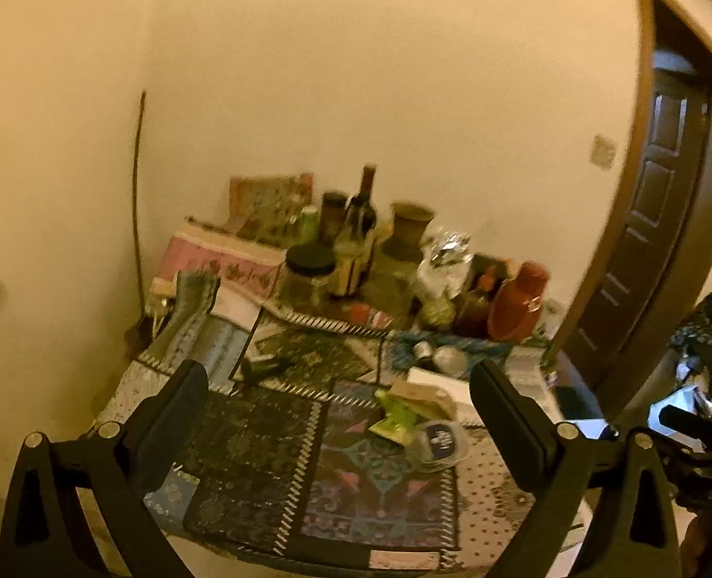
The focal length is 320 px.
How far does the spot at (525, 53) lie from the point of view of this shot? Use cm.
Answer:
55.2 cm
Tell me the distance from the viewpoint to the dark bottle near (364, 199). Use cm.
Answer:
66.3 cm
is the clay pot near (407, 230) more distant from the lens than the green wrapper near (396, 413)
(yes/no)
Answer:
Yes
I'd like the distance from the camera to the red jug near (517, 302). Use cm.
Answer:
55.5 cm
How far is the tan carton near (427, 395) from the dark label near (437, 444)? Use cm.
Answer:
9.5 cm
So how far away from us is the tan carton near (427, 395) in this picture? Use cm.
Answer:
45.6 cm
